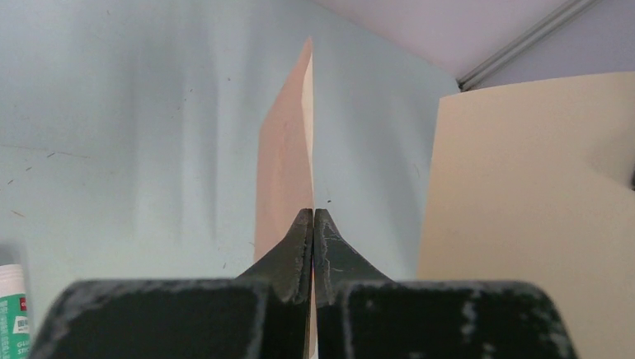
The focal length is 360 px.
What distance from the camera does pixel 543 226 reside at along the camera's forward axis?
5.52 inches

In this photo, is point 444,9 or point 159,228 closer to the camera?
point 159,228

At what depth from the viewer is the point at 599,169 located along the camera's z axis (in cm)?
13.3

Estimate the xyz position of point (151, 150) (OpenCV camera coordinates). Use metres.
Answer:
(-0.164, -0.029, 0.349)

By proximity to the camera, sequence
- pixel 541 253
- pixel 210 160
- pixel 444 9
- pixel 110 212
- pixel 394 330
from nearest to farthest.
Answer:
pixel 394 330 < pixel 541 253 < pixel 110 212 < pixel 210 160 < pixel 444 9

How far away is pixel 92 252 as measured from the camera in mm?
285

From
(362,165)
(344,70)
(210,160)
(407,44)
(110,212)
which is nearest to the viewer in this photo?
(110,212)

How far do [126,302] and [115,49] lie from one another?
42.0 cm

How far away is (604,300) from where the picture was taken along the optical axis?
122mm

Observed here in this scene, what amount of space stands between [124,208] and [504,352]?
1.110 feet

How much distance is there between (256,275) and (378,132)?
51.8 centimetres

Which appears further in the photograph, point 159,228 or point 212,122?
point 212,122

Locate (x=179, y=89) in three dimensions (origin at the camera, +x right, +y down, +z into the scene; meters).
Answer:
(-0.155, -0.102, 0.397)

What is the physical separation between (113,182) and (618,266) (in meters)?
0.35

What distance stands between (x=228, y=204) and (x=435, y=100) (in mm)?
551

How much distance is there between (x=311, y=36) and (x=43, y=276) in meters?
0.49

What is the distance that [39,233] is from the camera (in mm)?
270

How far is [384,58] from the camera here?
69.7cm

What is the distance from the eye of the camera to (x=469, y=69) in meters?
0.88

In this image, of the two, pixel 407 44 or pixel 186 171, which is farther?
pixel 407 44

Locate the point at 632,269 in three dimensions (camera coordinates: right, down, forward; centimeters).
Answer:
(10.8, 3.1, 12.0)

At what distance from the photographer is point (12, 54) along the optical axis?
0.31 m

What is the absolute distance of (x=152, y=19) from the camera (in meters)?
0.42
